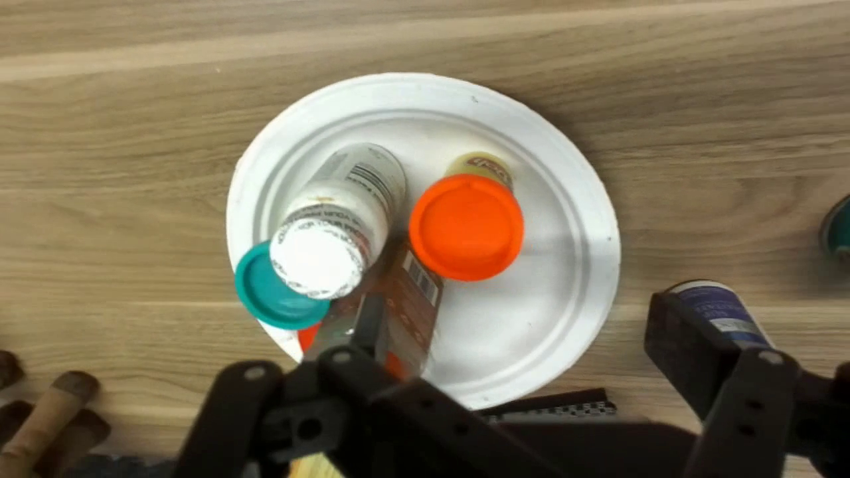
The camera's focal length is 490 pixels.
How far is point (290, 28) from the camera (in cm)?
23.9
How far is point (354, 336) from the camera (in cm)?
12.7
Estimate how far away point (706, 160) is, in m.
0.239
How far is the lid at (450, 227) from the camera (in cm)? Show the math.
Physical size ~ 5.0 cm
Opposite edges: (409, 227), (523, 227)
Size in pixels = 523 - 409 = 114 px
Distance = focal length * physical size / size in pixels = 490 * 5.0 / 114 = 21.5 cm
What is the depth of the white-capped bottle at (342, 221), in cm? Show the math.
Physical size ~ 4.2 cm
Opposite edges: (301, 190), (380, 250)
Size in pixels = sqrt((380 - 301)**2 + (250 - 190)**2) = 99 px
Distance = focal length * physical size / size in pixels = 490 * 4.2 / 99 = 20.8 cm
